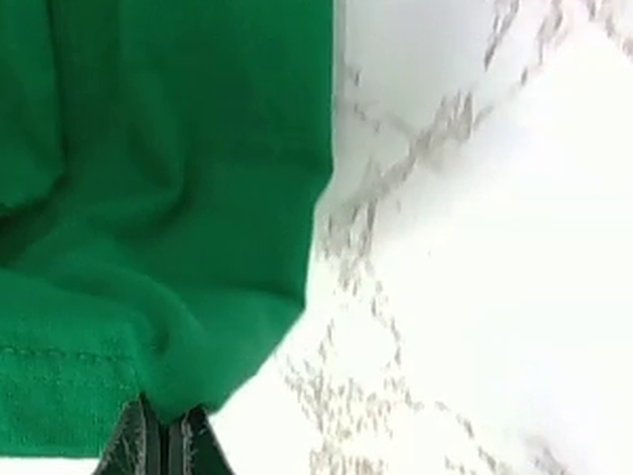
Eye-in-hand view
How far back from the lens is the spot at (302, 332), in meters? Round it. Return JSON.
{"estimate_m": 0.29}
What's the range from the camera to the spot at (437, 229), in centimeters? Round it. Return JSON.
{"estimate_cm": 27}
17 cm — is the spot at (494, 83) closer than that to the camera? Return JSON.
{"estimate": false}
